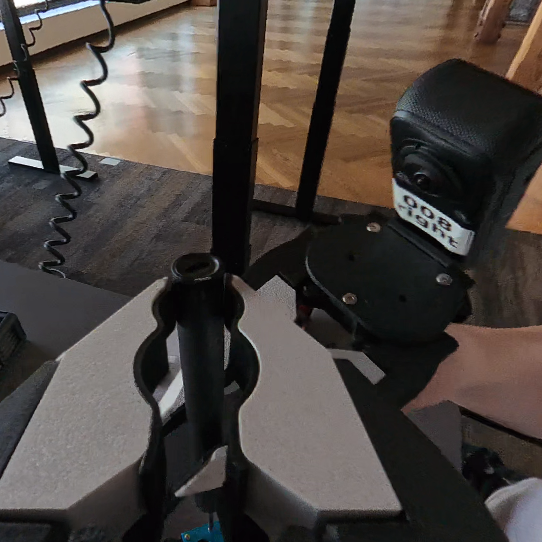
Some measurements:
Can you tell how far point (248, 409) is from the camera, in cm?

About 7.9 centimeters.

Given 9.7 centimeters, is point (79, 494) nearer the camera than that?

Yes.

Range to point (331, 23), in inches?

About 60.4 inches.

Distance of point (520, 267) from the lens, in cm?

About 184.9 centimeters.

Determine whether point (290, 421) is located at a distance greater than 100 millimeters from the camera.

No.

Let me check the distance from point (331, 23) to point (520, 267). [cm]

About 119.3 centimeters.

